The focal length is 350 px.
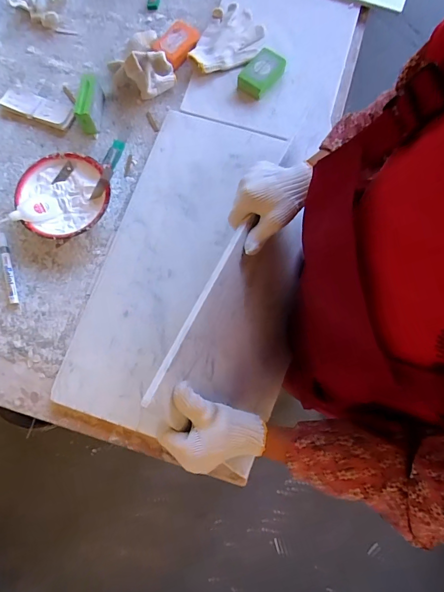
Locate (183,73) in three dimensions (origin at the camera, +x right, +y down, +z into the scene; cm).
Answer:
(-8.4, -48.7, 77.3)

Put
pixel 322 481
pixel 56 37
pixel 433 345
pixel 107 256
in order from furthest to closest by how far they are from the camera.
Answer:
1. pixel 56 37
2. pixel 107 256
3. pixel 322 481
4. pixel 433 345

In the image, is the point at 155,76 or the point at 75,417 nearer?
the point at 75,417

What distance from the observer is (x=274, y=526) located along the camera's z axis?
4.293ft

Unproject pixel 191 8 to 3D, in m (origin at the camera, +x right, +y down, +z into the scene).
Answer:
(-0.070, -0.668, 0.822)

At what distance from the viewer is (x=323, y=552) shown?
129.9 centimetres

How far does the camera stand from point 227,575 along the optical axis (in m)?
1.269

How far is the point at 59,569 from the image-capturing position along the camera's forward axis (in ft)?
4.166

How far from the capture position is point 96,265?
2.208ft

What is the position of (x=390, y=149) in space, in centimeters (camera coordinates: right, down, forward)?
(14.1, -12.3, 29.6)

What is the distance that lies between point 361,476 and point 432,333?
206 millimetres

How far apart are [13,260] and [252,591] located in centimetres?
136.6

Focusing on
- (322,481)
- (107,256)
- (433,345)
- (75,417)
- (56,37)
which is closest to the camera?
(433,345)

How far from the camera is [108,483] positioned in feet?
4.483

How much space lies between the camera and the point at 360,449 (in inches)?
14.87

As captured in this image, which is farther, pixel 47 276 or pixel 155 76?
pixel 155 76

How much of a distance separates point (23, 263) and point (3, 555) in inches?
49.31

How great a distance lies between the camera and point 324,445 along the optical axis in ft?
1.277

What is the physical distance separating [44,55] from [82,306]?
61.1 centimetres

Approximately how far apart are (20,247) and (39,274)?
0.232 feet

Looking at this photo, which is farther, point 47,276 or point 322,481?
point 47,276

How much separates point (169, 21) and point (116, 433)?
0.905 meters

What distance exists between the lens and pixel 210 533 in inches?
51.24
